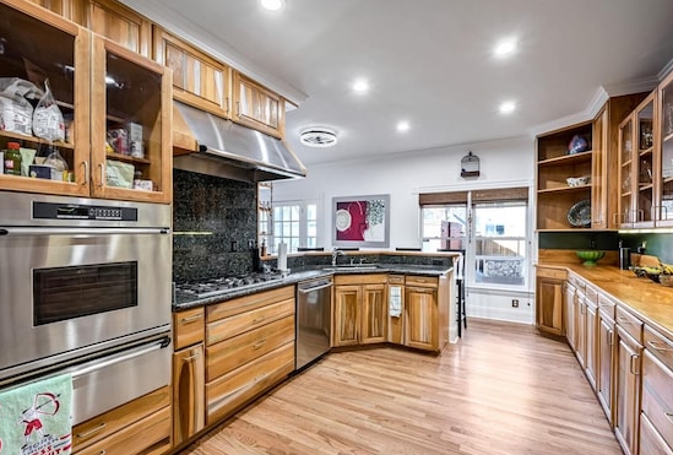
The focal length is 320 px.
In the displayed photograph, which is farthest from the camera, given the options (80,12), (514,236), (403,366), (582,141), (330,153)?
(330,153)

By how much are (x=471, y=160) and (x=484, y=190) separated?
54cm

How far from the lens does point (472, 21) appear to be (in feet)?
7.22

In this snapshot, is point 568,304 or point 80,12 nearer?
point 80,12

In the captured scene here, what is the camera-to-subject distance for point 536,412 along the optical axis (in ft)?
7.55

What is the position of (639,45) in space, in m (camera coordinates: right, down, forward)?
(2.36, -1.41, 2.48)

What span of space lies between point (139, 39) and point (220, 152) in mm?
811

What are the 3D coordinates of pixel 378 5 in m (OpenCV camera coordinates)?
(0.27, -1.41, 2.08)

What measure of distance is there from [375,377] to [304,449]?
1.13 meters

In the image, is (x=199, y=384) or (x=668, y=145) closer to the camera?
(x=199, y=384)

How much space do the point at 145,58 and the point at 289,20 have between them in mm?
966

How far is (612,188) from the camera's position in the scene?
3368 mm

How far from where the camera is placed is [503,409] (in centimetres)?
236

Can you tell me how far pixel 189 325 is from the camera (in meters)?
1.98

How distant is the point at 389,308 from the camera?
3.63 meters

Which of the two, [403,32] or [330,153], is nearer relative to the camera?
[403,32]

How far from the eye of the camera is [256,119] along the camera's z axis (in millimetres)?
2945

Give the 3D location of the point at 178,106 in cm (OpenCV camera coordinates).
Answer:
(-108, -83, 226)

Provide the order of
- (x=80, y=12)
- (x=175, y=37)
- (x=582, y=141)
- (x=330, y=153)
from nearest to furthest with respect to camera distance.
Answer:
1. (x=80, y=12)
2. (x=175, y=37)
3. (x=582, y=141)
4. (x=330, y=153)

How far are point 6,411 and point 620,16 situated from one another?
3.93 metres

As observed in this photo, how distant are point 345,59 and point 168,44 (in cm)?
132

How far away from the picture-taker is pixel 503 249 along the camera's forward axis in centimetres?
505

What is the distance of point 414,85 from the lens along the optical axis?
3190mm
